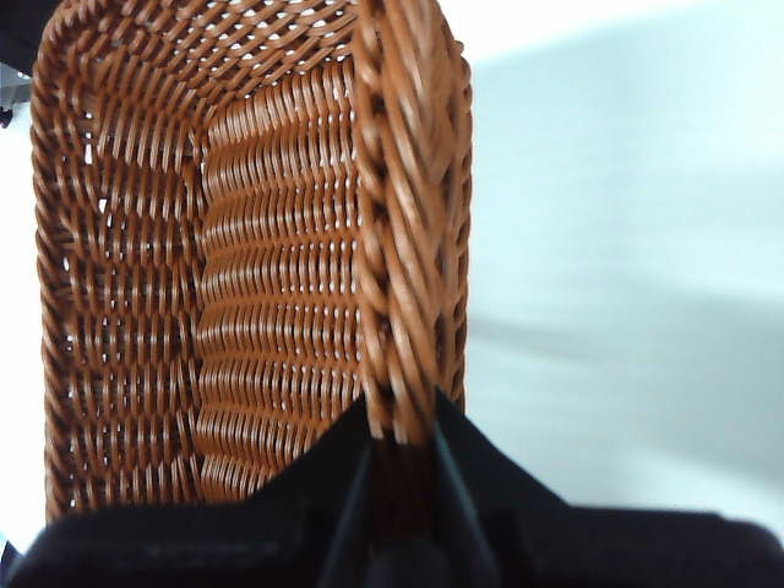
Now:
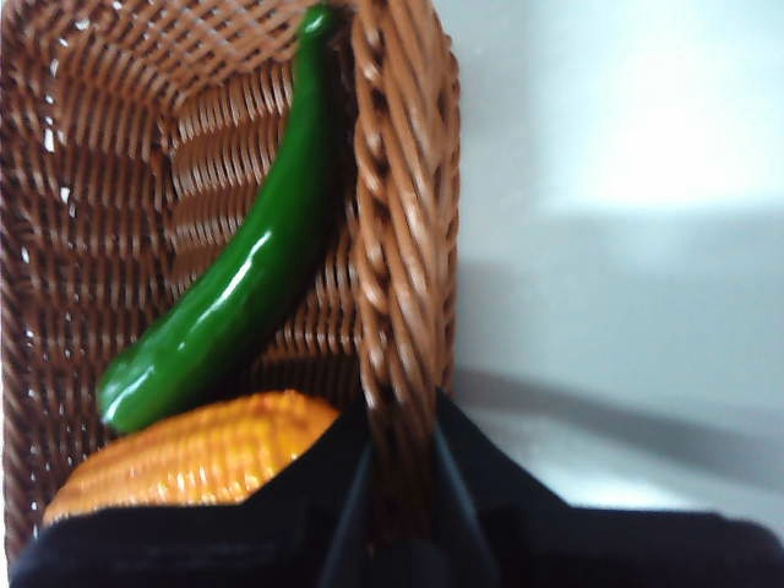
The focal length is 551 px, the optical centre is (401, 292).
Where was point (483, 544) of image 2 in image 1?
on the gripper
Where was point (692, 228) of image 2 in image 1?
[624, 322]
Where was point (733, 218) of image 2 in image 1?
[644, 321]
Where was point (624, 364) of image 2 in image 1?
[575, 389]
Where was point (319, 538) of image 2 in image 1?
on the gripper
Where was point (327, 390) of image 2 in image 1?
hidden
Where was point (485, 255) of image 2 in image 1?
[509, 315]
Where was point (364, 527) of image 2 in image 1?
on the gripper
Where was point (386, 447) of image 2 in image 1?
on the gripper
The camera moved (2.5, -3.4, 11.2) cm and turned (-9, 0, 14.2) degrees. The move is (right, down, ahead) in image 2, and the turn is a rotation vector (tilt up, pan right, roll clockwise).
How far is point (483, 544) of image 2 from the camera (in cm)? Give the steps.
Same point in image 1: it moves with the camera, so can't triangulate
Depth ≈ 7.0 cm
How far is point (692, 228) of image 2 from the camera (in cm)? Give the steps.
Same point in image 1: (624, 322)
Lens distortion: small
With the camera's turn undone = (624, 322) rotated by (9, 0, -14.2) degrees = (616, 180)
Disparity in x = 616 - 692 = -76 px
Pixels from centre = 616 - 401 = 215 px
Depth = (focal length × move right - pixels from centre × move ahead) / disparity = (551 × 2.5 - 215 × 11.2) / (-76) = (1377.5 - 2408) / (-76) = -1030.5 / (-76) = 13.6 cm
